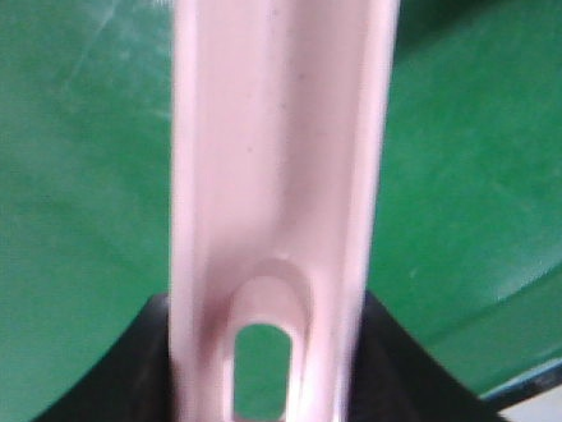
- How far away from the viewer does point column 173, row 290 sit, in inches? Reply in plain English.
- Maybe 4.2 inches.
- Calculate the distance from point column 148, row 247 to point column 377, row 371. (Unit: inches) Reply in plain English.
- Looks like 7.0 inches.
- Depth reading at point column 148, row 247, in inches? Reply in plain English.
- Approximately 10.2 inches.
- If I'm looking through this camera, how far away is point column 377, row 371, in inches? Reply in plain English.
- It's roughly 3.7 inches from the lens.
